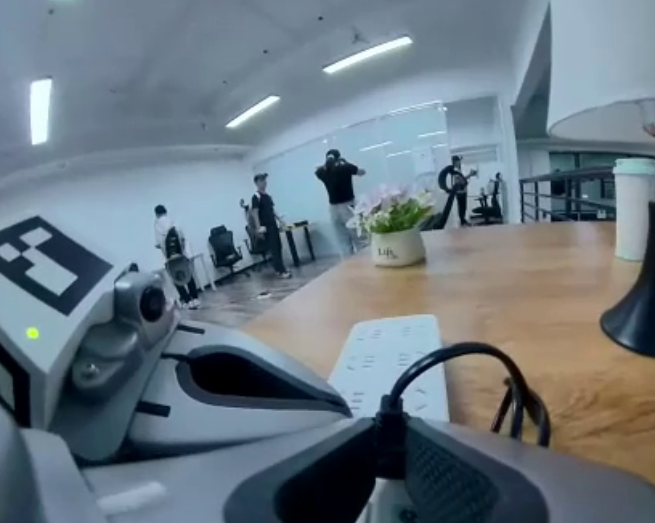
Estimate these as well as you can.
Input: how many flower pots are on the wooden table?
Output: There is one flower pot on the table.
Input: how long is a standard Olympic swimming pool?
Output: An Olympic swimming pool is 50 metres long.
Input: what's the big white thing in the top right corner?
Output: A lampshade
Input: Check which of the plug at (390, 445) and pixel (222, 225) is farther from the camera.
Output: Pixel (222, 225).
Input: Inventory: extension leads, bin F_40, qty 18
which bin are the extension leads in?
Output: The extension leads are in bin F_40.
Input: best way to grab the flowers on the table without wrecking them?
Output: By the pot, not the petals
